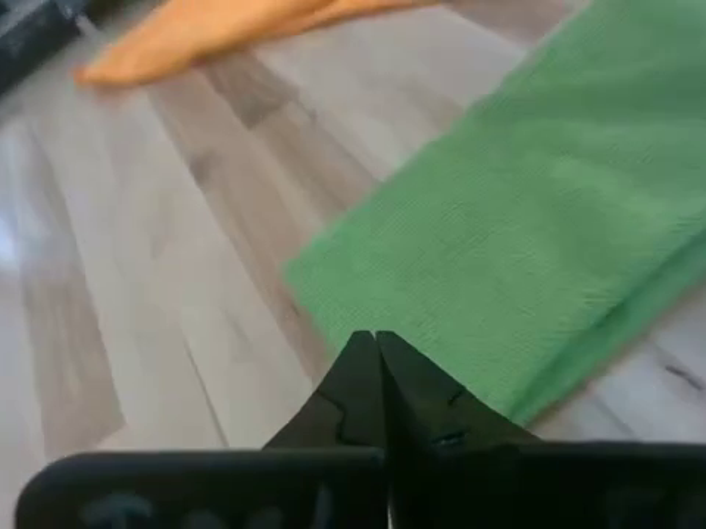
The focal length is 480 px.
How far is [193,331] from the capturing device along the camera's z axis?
8.88 inches

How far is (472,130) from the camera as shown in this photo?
0.734ft

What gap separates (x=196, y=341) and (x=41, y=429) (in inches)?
3.74

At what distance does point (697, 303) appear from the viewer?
0.529ft

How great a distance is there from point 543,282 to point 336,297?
0.271ft

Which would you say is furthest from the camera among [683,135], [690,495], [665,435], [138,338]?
[138,338]

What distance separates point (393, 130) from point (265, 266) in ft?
0.307

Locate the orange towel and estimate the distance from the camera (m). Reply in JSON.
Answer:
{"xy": [221, 38], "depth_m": 0.324}

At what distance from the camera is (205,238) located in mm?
251

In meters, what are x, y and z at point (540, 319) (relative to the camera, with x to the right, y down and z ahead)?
(0.066, 0.019, 0.172)

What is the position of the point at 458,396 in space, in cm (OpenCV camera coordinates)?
(1.6, 2.0, 7.4)

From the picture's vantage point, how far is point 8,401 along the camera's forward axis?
246mm

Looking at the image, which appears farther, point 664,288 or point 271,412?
point 271,412

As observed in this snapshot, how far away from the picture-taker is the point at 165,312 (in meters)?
0.237

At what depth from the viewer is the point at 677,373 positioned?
154 millimetres

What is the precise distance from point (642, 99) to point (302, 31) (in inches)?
8.00

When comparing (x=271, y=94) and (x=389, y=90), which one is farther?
(x=271, y=94)

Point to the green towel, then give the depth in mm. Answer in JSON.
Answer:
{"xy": [559, 206], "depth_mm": 191}

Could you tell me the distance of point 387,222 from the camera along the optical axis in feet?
0.708
